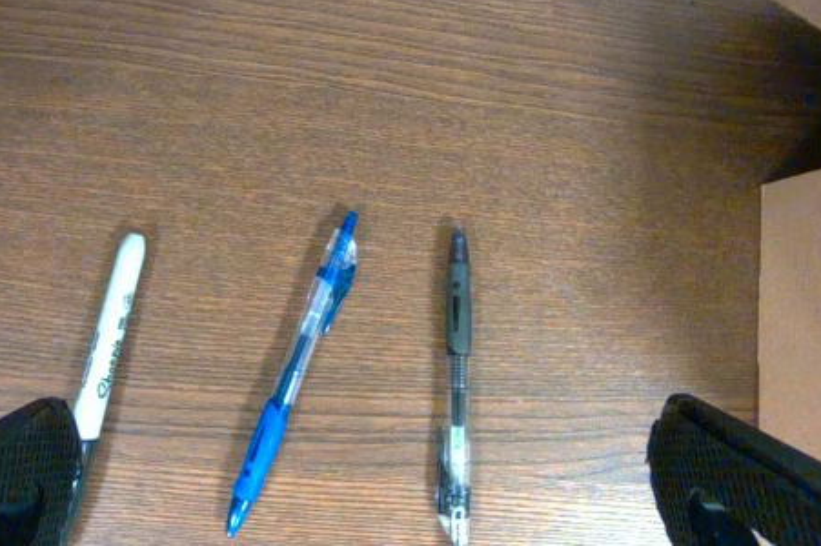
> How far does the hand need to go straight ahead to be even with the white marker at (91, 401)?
112 millimetres forward.
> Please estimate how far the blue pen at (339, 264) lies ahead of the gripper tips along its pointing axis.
Roughly 155 millimetres ahead of the tips.
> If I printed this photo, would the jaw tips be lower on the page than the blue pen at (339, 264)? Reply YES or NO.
YES.
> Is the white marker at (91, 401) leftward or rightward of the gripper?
The answer is left.
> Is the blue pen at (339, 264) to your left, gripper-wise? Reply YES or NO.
YES
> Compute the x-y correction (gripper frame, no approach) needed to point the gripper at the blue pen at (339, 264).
Move 15 millimetres left and 60 millimetres down.
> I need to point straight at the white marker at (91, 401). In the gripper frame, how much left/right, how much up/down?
Go 115 millimetres left and 100 millimetres down.
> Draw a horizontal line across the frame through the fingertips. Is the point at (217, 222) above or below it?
In the frame, the point at (217, 222) is above the fingertips.
